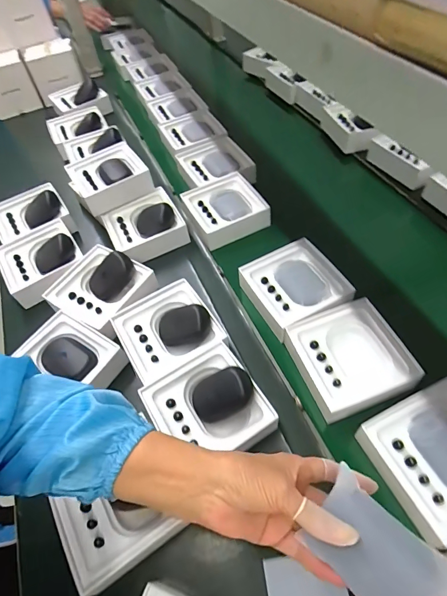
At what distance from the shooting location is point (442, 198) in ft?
2.23

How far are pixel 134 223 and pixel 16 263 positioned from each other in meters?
0.23

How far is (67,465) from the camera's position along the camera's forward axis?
0.926ft

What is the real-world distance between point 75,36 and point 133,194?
0.94 metres

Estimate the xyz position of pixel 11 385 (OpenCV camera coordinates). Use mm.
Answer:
(-176, 73, 296)

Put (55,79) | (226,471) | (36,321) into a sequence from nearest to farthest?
(226,471), (36,321), (55,79)

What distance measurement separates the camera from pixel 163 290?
1.915 ft

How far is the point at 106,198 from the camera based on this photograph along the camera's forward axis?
0.71 metres

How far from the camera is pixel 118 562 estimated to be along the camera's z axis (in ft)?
1.24

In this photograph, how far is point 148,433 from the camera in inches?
12.20

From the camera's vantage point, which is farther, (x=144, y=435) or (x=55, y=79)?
(x=55, y=79)

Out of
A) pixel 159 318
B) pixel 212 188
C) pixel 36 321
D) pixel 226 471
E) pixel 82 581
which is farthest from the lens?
pixel 212 188

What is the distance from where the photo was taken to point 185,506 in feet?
0.92

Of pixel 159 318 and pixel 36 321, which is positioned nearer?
pixel 159 318

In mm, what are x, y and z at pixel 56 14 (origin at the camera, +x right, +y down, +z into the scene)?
(-605, -1030, 1300)

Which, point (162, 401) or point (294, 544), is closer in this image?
point (294, 544)

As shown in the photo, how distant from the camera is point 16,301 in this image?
24.62 inches

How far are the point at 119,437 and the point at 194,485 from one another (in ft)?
0.24

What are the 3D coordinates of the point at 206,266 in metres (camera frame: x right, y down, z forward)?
(-0.032, -0.060, 0.677)

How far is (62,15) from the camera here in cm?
127.5

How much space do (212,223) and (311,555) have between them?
54.0cm

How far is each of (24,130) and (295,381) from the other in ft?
3.92

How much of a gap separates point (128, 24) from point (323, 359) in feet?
4.84
